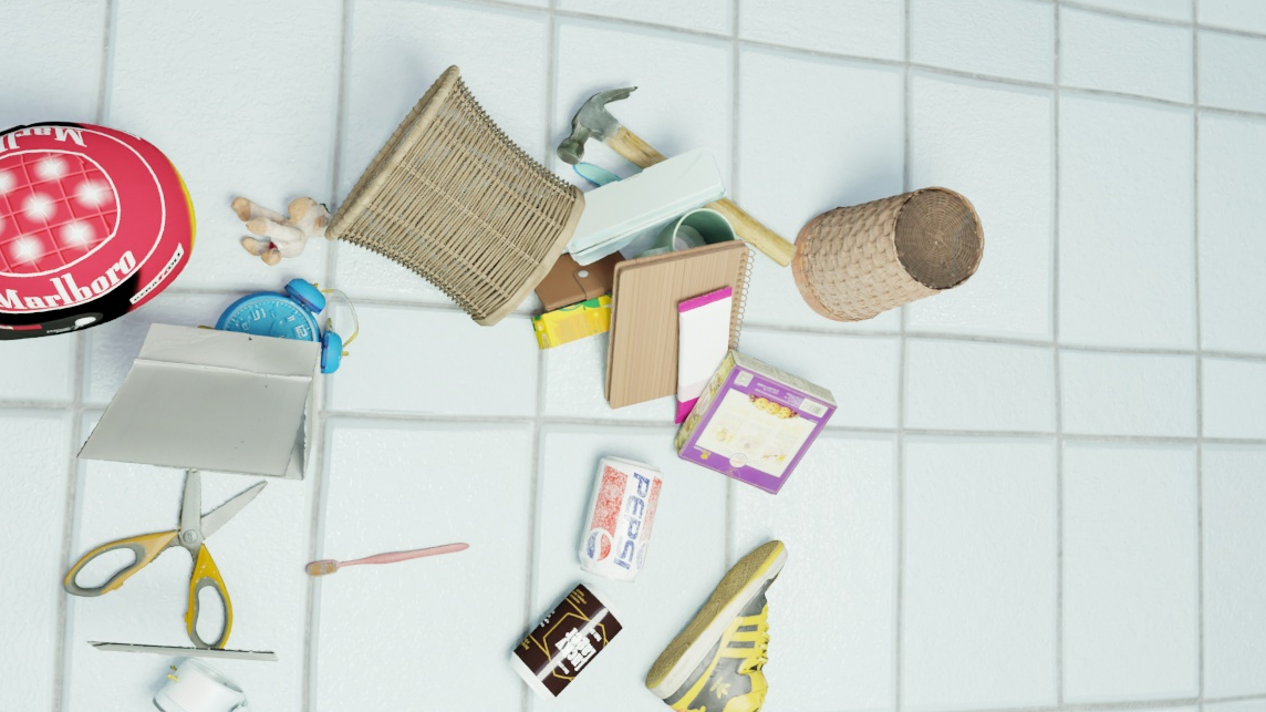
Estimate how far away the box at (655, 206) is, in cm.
118.2
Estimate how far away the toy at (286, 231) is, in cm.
111.2
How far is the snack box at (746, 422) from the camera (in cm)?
123.0
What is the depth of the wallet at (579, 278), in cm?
120.5
